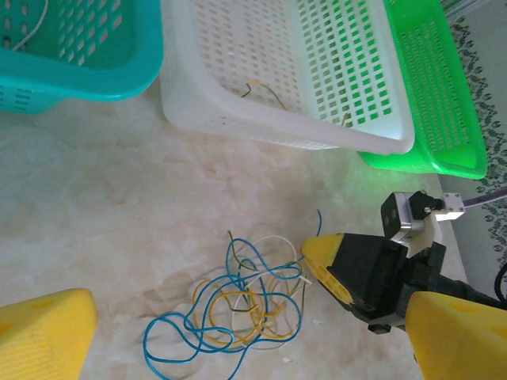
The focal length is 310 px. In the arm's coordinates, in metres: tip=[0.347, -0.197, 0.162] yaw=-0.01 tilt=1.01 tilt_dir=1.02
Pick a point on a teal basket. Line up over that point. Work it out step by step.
Teal basket: pixel (93, 49)
Where the gripper would land: (104, 306)
Gap right in the image ≈ -0.047 m
Gap up in the image ≈ 0.132 m
Image right, in the arm's axes = (cos(yaw), sin(yaw)) = (cos(-0.01), sin(-0.01)) = (1.000, -0.010)
Image up, in the arm's axes = (-sin(yaw), cos(yaw)) = (0.010, 1.000)
Move = gap right * image right + gap up * image up = -0.047 * (1.000, -0.010) + 0.132 * (0.010, 1.000) = (-0.046, 0.132) m
Target = tip + move = (0.347, -0.197) + (-0.046, 0.132) = (0.301, -0.065) m
Distance to move = sqrt((-0.046)^2 + 0.132^2) = 0.140 m
Lined up already (within 0.02 m)? 0.140 >= 0.02, so no
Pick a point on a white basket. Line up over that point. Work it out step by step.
White basket: pixel (326, 57)
Where the gripper would land: (104, 306)
Gap right in the image ≈ 0.192 m
Gap up in the image ≈ 0.286 m
Image right, in the arm's axes = (cos(yaw), sin(yaw)) = (cos(-0.01), sin(-0.01)) = (1.000, -0.010)
Image up, in the arm's axes = (-sin(yaw), cos(yaw)) = (0.010, 1.000)
Move = gap right * image right + gap up * image up = 0.192 * (1.000, -0.010) + 0.286 * (0.010, 1.000) = (0.195, 0.284) m
Target = tip + move = (0.347, -0.197) + (0.195, 0.284) = (0.542, 0.087) m
Distance to move = sqrt(0.195^2 + 0.284^2) = 0.345 m
Lined up already (within 0.02 m)? 0.345 >= 0.02, so no
